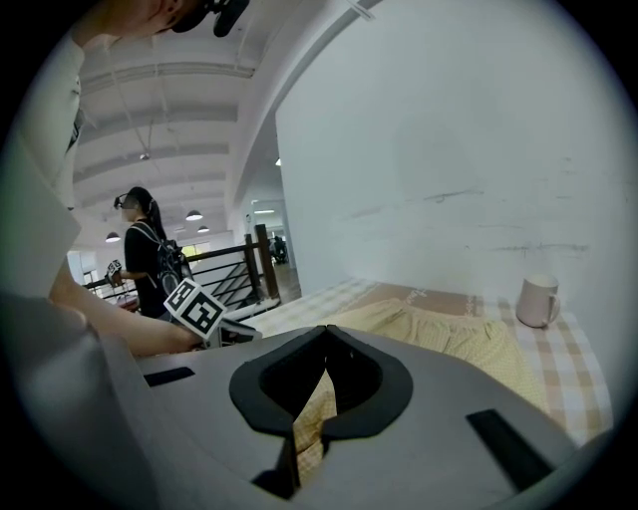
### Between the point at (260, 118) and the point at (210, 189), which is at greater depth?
The point at (210, 189)

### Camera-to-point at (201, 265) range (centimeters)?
218.4cm

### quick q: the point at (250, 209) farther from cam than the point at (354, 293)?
Yes

